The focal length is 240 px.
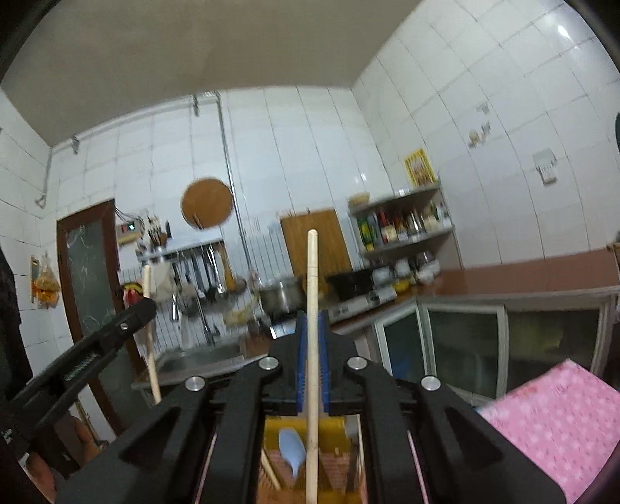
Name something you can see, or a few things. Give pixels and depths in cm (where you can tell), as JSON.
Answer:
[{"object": "pale blue spoon", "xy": [290, 449], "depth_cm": 21.2}, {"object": "pink flowered tablecloth", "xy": [550, 418]}]

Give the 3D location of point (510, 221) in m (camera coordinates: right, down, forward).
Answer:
(1.193, -0.196, 1.040)

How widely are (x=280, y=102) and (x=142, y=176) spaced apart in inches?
50.82

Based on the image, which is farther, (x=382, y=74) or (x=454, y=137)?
(x=382, y=74)

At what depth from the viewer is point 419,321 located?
1.211 m

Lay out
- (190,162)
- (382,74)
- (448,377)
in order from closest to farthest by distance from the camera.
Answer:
1. (448,377)
2. (190,162)
3. (382,74)

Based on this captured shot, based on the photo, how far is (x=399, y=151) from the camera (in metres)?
1.772

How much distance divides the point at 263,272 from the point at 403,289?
910 millimetres

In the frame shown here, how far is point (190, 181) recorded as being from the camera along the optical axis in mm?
1462

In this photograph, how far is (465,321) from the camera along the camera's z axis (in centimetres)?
93.6

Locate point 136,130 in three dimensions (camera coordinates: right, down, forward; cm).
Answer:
(-140.5, -99.8, 134.3)

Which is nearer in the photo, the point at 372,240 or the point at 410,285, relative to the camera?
the point at 410,285

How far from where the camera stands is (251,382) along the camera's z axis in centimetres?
6.7

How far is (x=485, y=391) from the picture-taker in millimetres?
814

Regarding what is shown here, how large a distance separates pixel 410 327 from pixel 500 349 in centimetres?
54.1

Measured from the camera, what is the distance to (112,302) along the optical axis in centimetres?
117.9

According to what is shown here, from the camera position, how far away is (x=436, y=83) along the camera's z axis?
1.188 m

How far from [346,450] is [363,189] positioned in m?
1.903
